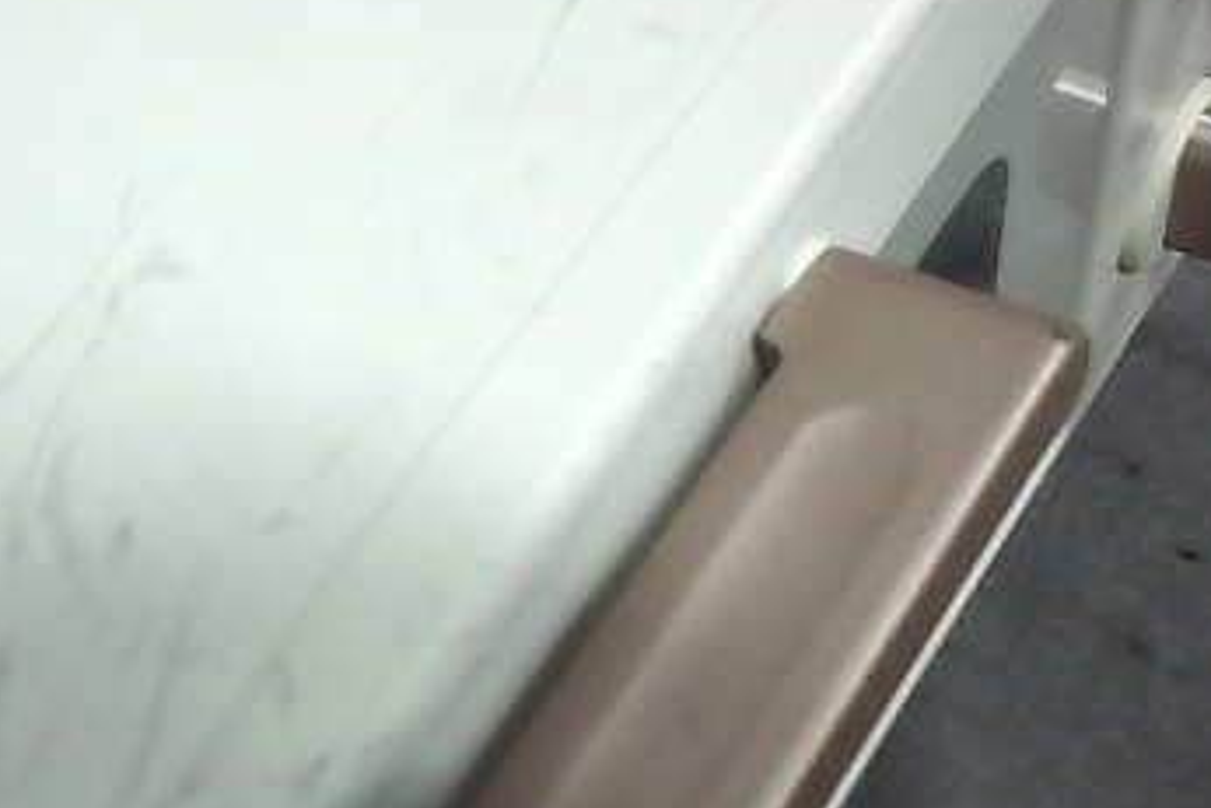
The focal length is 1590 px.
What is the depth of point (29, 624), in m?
0.138
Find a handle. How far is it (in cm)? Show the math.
Pixel: (827, 578)
Edges: (663, 530), (908, 680)
Span in pixels = √((908 - 663)² + (680 - 530)²) = 287 px
Real span ≈ 2.5 cm
Depth = focal length · real span / span in pixels = 1590 · 2.5 / 287 = 13.9 cm
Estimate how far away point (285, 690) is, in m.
0.130
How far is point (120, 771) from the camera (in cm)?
13.0
